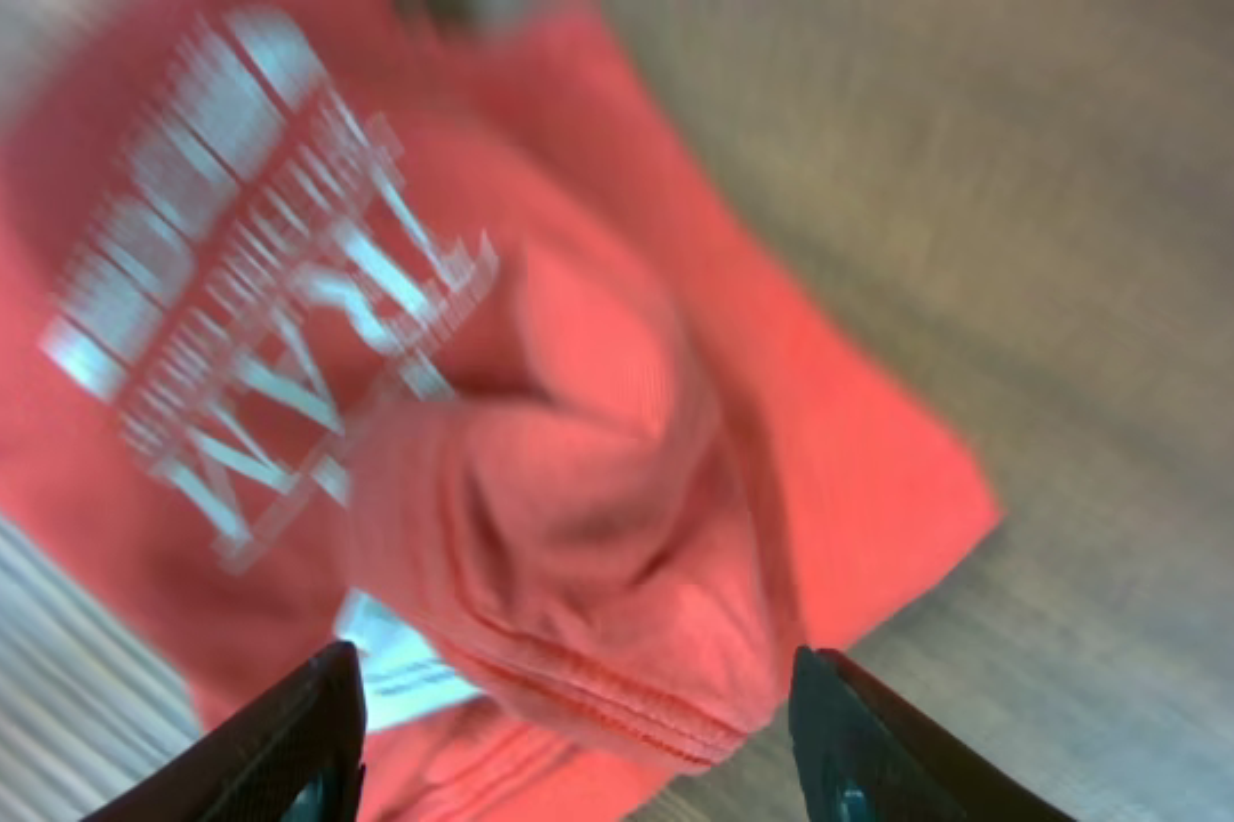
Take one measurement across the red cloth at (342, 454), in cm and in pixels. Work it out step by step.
Real span ≈ 17.7 cm
Edge pixels: (136, 629), (689, 162)
Span in pixels = √((689 - 136)² + (629 - 162)²) = 724 px
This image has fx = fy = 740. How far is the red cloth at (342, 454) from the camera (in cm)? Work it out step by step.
Depth = focal length × real span / span in pixels = 740 × 17.7 / 724 = 18.1 cm
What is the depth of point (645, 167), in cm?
19.3
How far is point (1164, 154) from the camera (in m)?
0.182
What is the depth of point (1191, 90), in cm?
18.3
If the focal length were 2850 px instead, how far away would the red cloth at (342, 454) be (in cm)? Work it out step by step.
Depth = focal length × real span / span in pixels = 2850 × 17.7 / 724 = 69.7 cm
